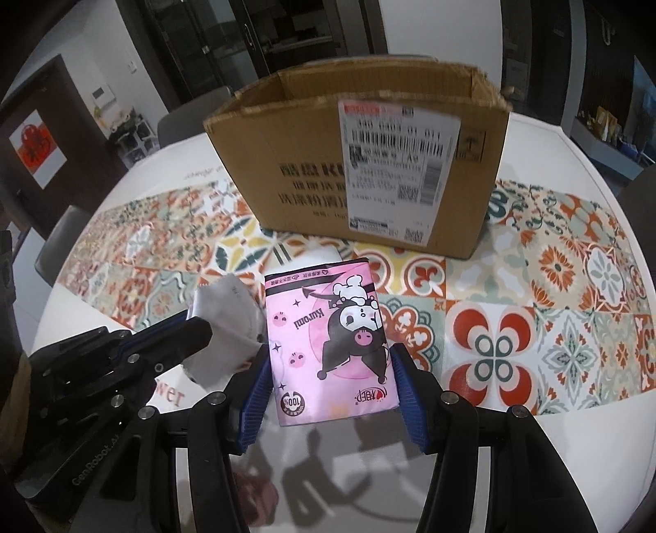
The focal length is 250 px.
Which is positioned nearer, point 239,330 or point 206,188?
point 239,330

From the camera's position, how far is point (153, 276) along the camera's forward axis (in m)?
0.30

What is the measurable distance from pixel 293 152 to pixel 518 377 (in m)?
0.25

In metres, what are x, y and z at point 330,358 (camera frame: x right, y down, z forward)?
(-0.001, 0.030, 0.095)

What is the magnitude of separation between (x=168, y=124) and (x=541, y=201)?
1.02 meters

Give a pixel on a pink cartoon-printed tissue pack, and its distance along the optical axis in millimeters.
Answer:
[328,344], 98 millimeters

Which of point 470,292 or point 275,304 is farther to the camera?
point 470,292

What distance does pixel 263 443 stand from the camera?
0.552ft

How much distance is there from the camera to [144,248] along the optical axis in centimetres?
34.4

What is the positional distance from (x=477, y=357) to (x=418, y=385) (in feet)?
0.41

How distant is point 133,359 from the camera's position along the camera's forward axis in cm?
8.2

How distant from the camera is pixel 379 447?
0.15 metres

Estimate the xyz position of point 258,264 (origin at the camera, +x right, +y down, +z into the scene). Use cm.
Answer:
(-7.9, -2.0, 26.3)

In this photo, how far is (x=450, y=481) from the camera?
0.134 feet

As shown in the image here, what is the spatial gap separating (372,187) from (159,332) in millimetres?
167

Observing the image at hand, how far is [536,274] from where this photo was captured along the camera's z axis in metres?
0.19

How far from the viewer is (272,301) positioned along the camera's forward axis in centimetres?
10.9
